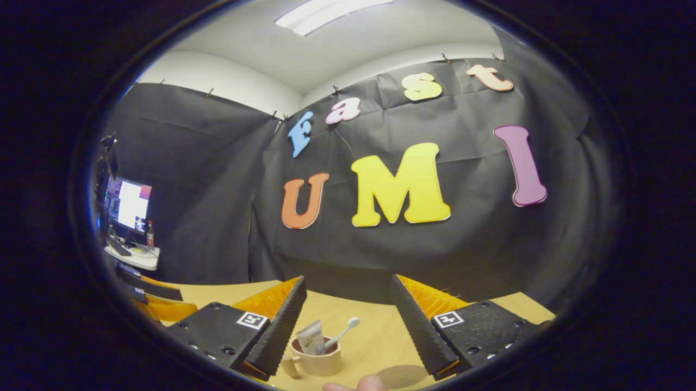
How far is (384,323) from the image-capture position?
391 mm

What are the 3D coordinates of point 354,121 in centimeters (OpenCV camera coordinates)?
(3.0, -50.2, 88.4)

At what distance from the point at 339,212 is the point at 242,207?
0.899m

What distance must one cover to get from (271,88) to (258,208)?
5.844 feet

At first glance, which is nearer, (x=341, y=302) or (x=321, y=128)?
(x=341, y=302)

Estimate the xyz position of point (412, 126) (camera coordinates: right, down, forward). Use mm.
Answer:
(280, -374, 674)

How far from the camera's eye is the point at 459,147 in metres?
0.517

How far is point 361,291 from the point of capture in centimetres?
58.0

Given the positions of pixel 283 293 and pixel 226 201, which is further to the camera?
pixel 226 201

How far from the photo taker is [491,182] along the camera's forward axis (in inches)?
16.17

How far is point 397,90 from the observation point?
76.2 cm

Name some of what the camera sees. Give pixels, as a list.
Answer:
- beige cup [318,363]
- monitor [129,205]
- bottle [150,234]
- toothpaste tube [310,342]
- toothbrush [350,324]
- flat round coaster [403,374]

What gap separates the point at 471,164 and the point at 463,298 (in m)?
0.513

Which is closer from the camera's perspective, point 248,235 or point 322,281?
point 322,281

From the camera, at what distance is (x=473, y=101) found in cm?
49.5

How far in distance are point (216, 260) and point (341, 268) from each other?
0.969 meters

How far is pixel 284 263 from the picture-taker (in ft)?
2.833

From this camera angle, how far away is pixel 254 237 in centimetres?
113.2
